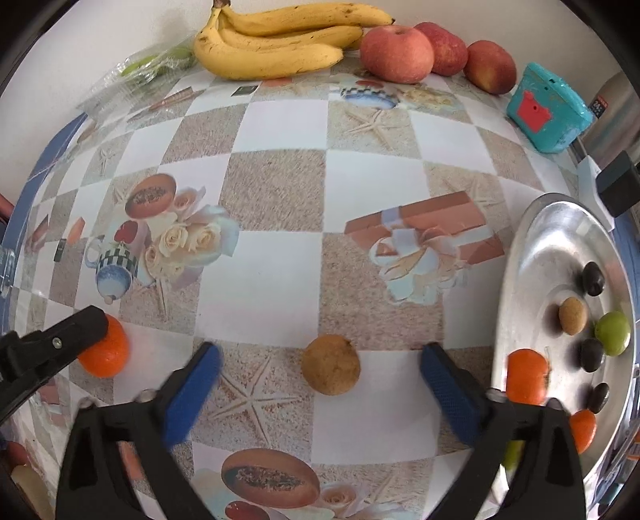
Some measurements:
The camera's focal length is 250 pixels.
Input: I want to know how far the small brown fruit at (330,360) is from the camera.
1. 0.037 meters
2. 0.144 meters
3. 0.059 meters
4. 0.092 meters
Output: 4
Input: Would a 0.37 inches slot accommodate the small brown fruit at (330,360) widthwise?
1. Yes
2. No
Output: 2
